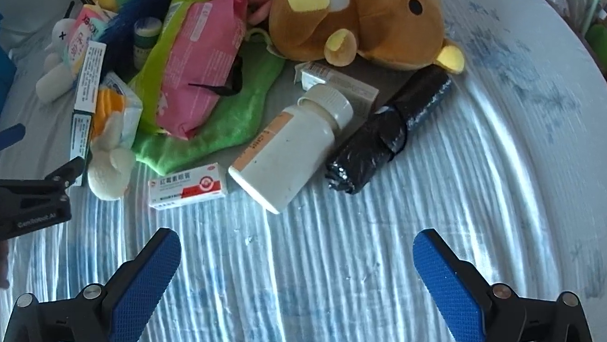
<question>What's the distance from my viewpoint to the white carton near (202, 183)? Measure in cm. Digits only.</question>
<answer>22.8</answer>
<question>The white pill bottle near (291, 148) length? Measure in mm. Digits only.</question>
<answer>103</answer>
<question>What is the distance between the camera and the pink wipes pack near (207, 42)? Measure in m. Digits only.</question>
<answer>0.227</answer>
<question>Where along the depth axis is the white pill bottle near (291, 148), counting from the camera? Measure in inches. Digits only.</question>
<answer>7.8</answer>
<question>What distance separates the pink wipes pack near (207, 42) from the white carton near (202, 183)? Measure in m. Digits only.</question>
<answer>0.122</answer>
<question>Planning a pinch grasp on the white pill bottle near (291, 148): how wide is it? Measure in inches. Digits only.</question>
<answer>1.9</answer>
